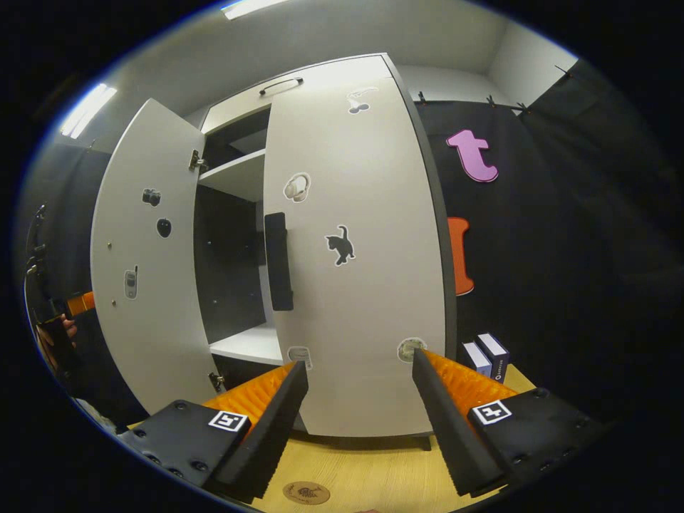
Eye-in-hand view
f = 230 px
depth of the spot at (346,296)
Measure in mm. It's roughly 296 mm from the lens.
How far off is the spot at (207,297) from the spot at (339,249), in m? I get 0.393 m.
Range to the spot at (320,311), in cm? It's roughly 30.4 cm from the lens.
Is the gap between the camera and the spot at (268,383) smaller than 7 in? Yes.
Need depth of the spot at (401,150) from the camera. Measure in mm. It's 292 mm away.
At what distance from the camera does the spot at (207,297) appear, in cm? About 48.3 cm.
